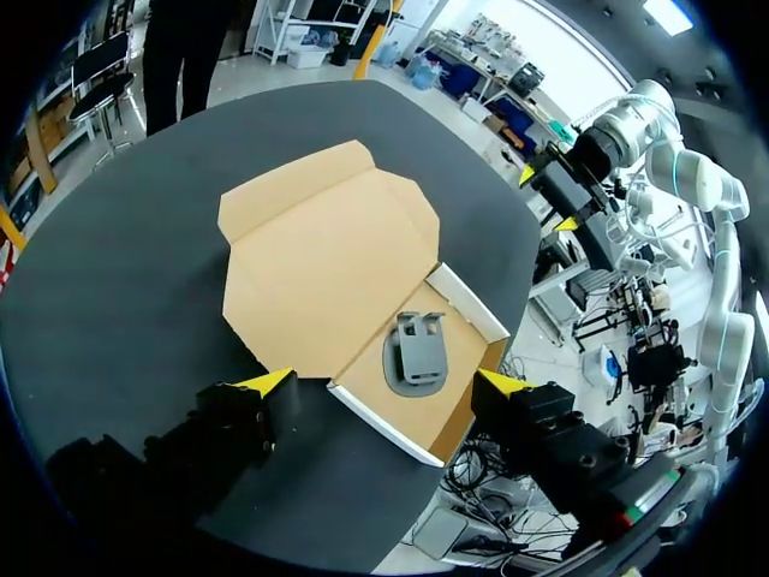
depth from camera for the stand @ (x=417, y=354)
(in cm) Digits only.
26.5
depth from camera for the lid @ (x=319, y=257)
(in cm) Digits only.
21.2
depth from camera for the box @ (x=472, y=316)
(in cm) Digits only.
32.5
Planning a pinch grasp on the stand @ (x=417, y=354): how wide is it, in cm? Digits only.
7.3
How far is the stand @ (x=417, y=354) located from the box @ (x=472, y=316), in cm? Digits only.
10.7
